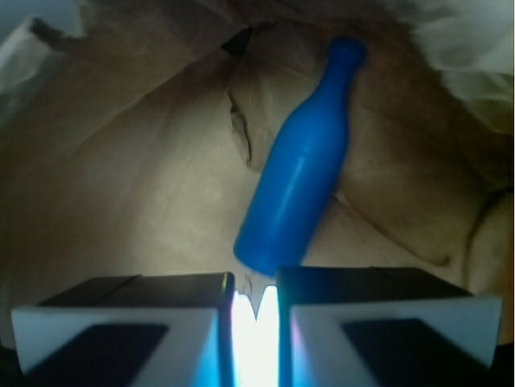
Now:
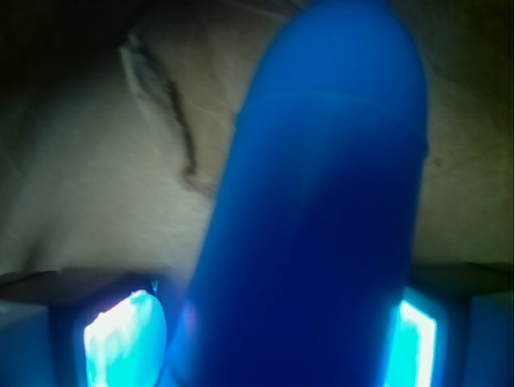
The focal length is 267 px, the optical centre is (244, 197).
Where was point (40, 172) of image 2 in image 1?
[173, 153]
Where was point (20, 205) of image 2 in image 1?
[164, 170]
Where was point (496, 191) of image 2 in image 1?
[397, 181]
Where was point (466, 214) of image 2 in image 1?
[377, 191]
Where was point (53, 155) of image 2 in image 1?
[179, 145]
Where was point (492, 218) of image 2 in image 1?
[391, 194]
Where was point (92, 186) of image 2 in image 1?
[200, 162]
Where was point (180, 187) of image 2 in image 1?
[243, 166]
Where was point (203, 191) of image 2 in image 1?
[254, 169]
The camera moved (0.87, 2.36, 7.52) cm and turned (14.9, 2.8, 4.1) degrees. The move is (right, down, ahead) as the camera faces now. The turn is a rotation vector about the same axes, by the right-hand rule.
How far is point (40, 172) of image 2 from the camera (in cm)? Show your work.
In image 1: (173, 153)
Lens distortion: too large to triangulate
Depth by eye ≈ 6.8 cm
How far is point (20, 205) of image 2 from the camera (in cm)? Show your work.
In image 1: (164, 170)
Lens distortion: too large to triangulate
Depth by eye ≈ 6.6 cm
